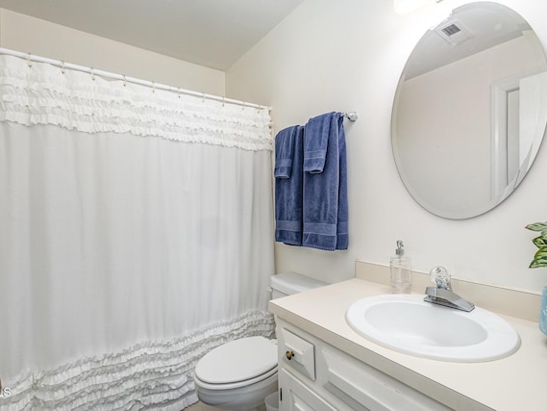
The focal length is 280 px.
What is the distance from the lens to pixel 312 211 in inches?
59.0

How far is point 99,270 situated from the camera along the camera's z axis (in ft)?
4.94

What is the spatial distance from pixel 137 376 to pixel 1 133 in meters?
1.36

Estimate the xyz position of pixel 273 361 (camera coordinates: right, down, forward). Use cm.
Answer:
(0, 76, 138)

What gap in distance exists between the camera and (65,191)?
143 centimetres

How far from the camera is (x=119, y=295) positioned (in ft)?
5.09

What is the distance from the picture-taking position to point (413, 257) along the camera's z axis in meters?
1.18

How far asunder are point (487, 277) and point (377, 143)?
705 mm

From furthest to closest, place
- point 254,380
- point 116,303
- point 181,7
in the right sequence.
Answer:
point 181,7
point 116,303
point 254,380

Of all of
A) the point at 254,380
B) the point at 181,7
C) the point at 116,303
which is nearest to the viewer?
the point at 254,380

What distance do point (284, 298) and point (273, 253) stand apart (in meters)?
0.91

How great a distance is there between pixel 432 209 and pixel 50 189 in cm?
172

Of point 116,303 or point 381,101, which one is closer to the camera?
point 381,101

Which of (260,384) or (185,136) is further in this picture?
(185,136)

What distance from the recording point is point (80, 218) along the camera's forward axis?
4.81ft

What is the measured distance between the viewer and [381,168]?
4.31 ft

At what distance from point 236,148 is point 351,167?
82cm

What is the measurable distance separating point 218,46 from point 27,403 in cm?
248

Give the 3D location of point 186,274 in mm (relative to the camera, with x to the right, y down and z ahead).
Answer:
(-517, 417, 1737)

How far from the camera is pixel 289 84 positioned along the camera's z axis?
1.89 m

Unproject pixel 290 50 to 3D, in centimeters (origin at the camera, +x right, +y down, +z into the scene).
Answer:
(12, -103, 188)

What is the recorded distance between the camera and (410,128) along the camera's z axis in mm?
1194

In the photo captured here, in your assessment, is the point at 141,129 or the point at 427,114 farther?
the point at 141,129
